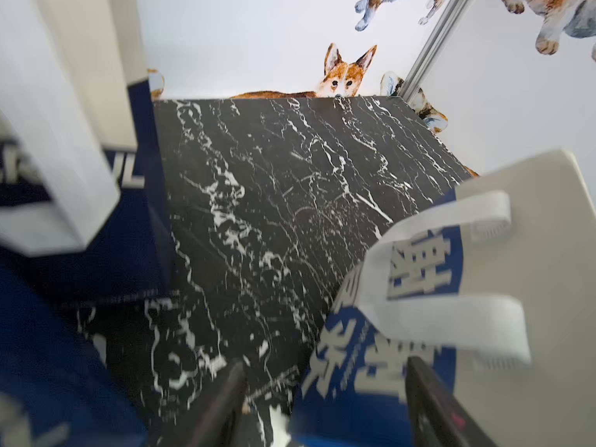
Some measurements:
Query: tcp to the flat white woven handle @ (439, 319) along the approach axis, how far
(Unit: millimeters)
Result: 52 millimeters from the fingertips.
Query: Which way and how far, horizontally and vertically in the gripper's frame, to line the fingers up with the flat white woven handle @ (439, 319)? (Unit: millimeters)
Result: Move the gripper 66 millimeters right and 29 millimeters down.
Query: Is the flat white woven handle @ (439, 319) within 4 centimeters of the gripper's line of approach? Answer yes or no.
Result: No.
